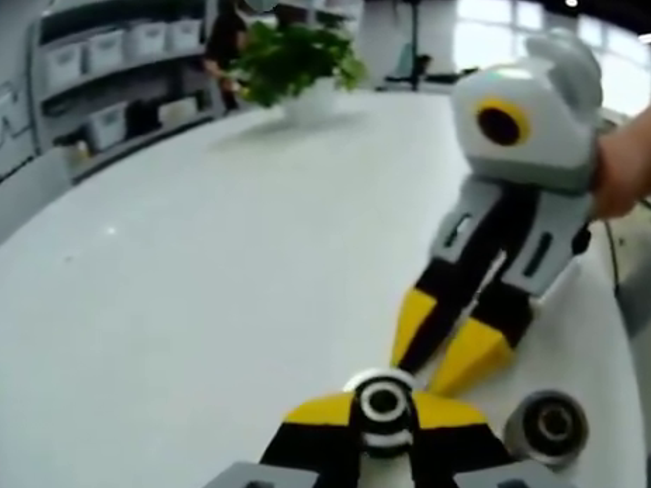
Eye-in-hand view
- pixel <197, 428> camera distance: 128 millimetres
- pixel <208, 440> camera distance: 122 millimetres
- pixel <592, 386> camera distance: 106 millimetres
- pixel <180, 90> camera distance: 2223 millimetres
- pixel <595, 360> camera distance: 119 millimetres
